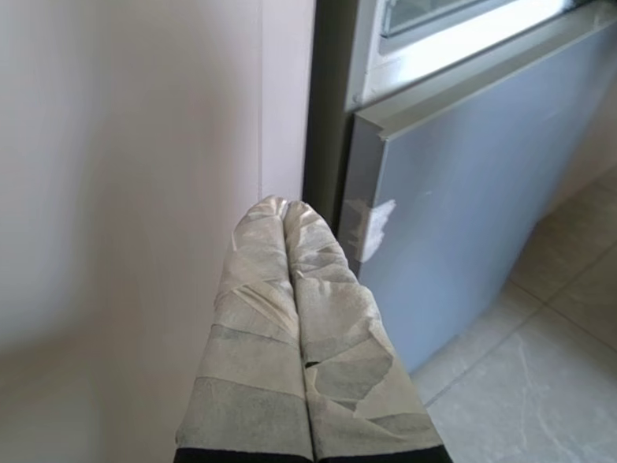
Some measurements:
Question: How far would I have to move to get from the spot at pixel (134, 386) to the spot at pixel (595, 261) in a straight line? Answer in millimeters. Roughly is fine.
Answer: 1389

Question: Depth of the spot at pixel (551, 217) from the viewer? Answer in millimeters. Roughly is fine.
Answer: 1704

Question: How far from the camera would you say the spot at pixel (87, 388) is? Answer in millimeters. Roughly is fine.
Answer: 600

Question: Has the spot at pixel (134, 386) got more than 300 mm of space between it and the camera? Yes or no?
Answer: yes

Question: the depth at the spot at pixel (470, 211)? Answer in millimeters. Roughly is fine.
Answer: 874

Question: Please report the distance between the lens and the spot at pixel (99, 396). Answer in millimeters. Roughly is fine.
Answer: 626

